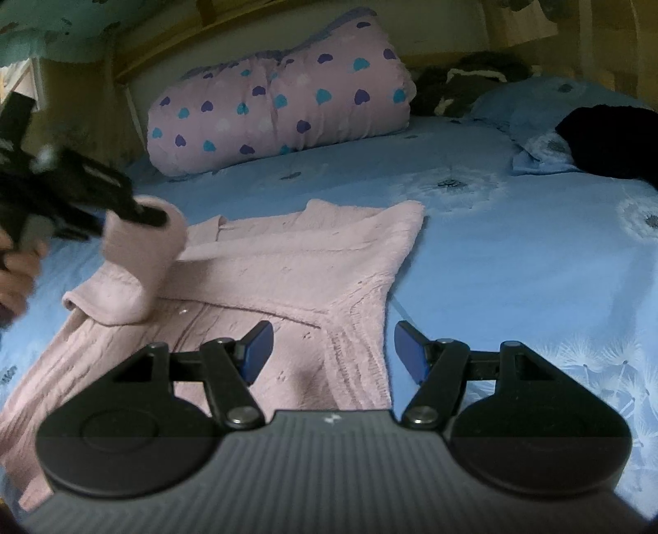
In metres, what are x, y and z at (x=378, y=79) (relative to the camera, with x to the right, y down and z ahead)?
(0.121, -0.472, 0.719)

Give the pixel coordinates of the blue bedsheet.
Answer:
(513, 255)

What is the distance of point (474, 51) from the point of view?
107.2cm

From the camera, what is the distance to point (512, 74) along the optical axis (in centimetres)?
85.4

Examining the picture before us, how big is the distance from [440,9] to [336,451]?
155.9cm

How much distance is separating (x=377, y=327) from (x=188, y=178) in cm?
97.9

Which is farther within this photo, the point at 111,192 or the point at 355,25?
the point at 355,25

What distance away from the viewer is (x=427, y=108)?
1.03 metres

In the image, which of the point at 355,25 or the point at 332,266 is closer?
the point at 332,266

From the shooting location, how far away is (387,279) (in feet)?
0.81

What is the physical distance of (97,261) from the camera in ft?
1.65

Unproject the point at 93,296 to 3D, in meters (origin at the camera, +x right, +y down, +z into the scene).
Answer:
(-0.351, 0.060, 0.342)

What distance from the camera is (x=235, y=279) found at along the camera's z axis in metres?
0.31

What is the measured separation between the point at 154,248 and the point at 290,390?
161 mm

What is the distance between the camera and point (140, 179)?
125.8 cm

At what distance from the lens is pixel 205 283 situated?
31.5 cm

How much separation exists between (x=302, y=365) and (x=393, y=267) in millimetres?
114

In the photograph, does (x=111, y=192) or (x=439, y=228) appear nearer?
(x=111, y=192)
